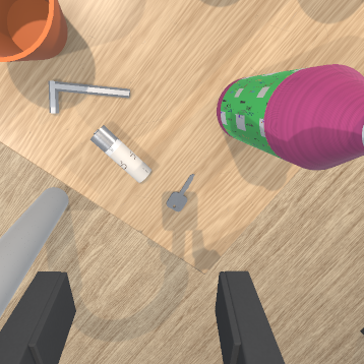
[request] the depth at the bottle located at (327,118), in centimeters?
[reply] 15.6 centimeters
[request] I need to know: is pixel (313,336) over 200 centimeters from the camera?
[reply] Nope
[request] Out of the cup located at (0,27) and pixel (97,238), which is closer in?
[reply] The cup located at (0,27)
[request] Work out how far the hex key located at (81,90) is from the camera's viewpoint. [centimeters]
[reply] 27.4 centimeters
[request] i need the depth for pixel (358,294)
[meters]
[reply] 1.300 meters
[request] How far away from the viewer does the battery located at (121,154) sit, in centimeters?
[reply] 28.7 centimeters
